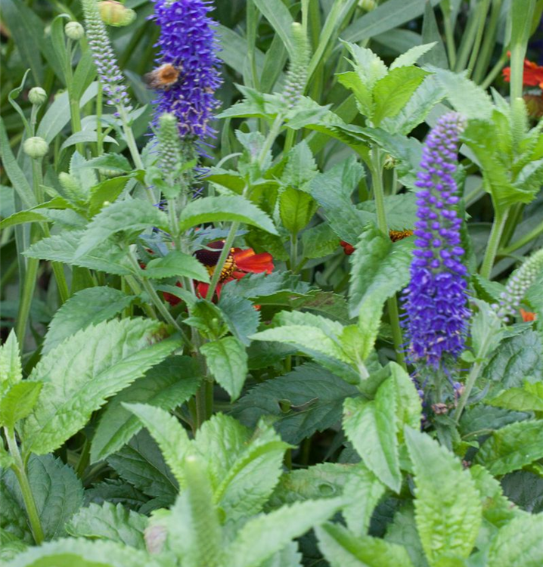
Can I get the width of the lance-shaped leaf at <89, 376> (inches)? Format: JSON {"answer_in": 1.1}
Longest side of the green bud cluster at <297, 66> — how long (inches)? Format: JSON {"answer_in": 1.2}
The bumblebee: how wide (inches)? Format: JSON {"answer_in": 0.4}
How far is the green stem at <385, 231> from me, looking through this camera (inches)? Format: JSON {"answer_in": 20.9}
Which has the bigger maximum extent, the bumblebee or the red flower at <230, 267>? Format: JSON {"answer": "red flower"}
